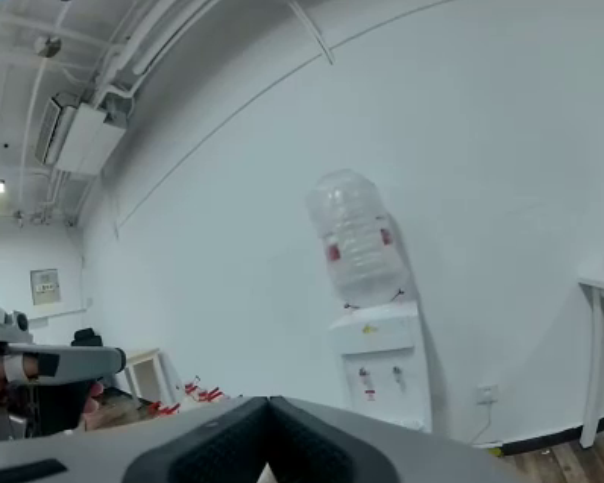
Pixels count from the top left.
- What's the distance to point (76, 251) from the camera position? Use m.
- around 2.841 metres
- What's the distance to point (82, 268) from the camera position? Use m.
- around 2.856 metres
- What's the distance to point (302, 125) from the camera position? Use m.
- around 1.195 metres
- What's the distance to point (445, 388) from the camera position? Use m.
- around 0.797 metres
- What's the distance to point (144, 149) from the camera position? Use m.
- around 1.937 metres
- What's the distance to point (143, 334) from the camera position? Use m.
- around 1.858 metres
